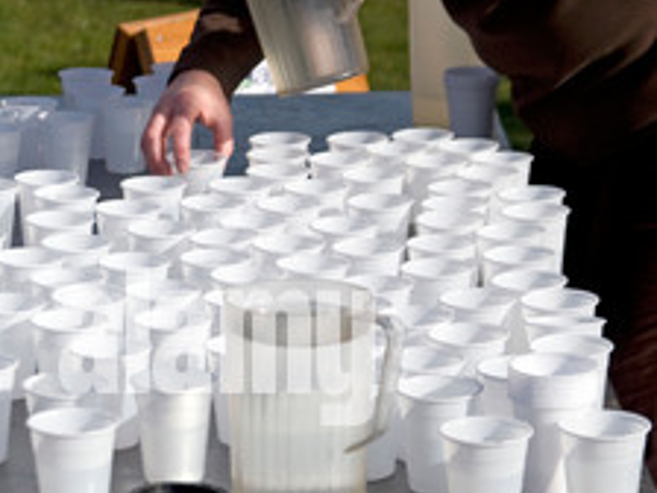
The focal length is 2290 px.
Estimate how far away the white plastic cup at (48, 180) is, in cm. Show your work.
Edge pixels: (18, 213), (76, 174)
True size ≈ 10.9 cm
Apparent size = √((76 - 18)² + (213 - 174)²) = 70 px
Depth = focal length × true size / apparent size = 2290 × 10.9 / 70 = 356.6 cm
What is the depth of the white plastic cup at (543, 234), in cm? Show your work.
Edge pixels: (501, 210), (562, 263)
True size ≈ 11.6 cm
Apparent size = √((562 - 501)² + (263 - 210)²) = 81 px
Depth = focal length × true size / apparent size = 2290 × 11.6 / 81 = 328.0 cm
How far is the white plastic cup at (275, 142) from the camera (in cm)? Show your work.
Edge pixels: (247, 142), (310, 144)
True size ≈ 10.5 cm
Apparent size = √((310 - 247)² + (144 - 142)²) = 63 px
Depth = focal length × true size / apparent size = 2290 × 10.5 / 63 = 381.7 cm
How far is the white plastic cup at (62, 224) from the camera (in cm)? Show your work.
Edge pixels: (23, 229), (94, 222)
True size ≈ 10.3 cm
Apparent size = √((94 - 23)² + (229 - 222)²) = 71 px
Depth = focal length × true size / apparent size = 2290 × 10.3 / 71 = 332.2 cm
